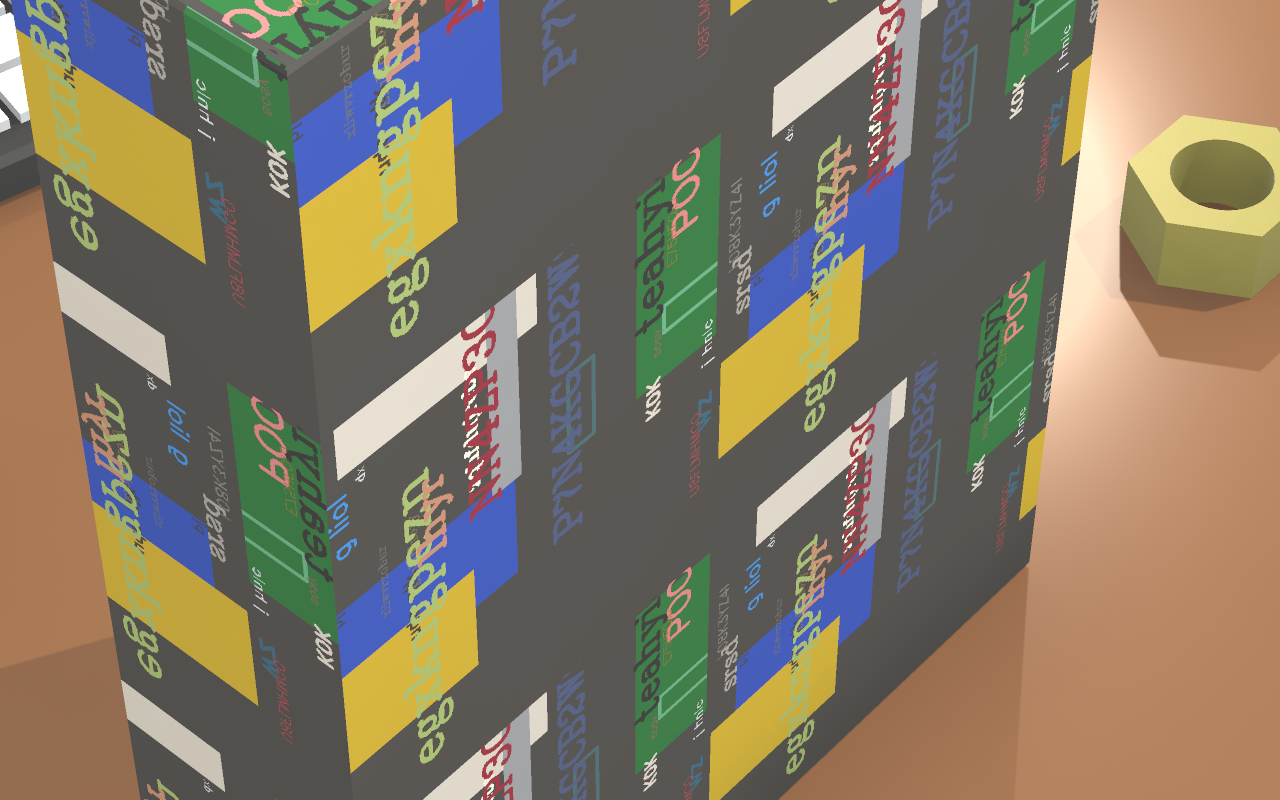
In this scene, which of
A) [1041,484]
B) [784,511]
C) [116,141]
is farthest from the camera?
[1041,484]

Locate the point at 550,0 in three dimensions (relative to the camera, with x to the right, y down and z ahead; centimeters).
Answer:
(-1.3, -5.8, 51.8)

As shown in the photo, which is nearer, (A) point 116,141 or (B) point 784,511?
(A) point 116,141

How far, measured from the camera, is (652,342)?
1.948ft

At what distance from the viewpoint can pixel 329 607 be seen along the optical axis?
0.557 metres

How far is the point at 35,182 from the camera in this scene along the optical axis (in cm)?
86.0

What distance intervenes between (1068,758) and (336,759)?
0.210 m

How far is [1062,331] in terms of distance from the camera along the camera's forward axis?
83.0 cm

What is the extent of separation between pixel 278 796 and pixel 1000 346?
0.184 meters

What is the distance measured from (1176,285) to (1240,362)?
1.08 inches

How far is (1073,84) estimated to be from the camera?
2.212 feet

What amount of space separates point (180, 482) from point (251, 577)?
1.9 cm

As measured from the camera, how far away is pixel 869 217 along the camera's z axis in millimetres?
634

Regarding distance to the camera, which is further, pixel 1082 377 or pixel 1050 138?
pixel 1082 377

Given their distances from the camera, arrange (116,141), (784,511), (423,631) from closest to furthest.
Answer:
(116,141), (423,631), (784,511)

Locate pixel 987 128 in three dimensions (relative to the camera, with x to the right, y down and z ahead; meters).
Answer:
(0.064, -0.050, 0.654)

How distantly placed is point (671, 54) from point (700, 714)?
0.174 m

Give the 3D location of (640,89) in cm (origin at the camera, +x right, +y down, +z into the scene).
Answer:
(0.0, -4.8, 55.0)

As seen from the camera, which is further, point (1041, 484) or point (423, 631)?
point (1041, 484)

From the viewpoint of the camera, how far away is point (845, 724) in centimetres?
74.3

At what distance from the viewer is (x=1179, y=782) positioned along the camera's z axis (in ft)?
2.423

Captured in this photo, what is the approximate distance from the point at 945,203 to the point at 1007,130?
19mm

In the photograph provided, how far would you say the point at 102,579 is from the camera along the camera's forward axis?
0.776 meters
